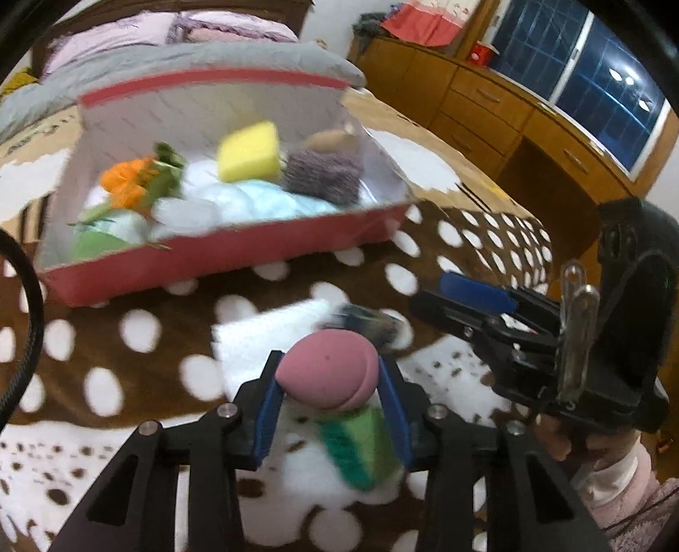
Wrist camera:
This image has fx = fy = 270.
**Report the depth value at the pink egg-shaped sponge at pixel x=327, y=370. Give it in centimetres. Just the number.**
9.8

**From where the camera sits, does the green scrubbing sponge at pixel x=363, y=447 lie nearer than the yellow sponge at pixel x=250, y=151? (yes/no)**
Yes

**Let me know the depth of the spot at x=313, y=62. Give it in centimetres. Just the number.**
73.0

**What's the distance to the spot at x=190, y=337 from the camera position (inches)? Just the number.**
5.5

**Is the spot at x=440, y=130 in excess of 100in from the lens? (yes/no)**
No

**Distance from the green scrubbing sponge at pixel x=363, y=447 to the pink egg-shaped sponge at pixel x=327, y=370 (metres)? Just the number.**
0.046

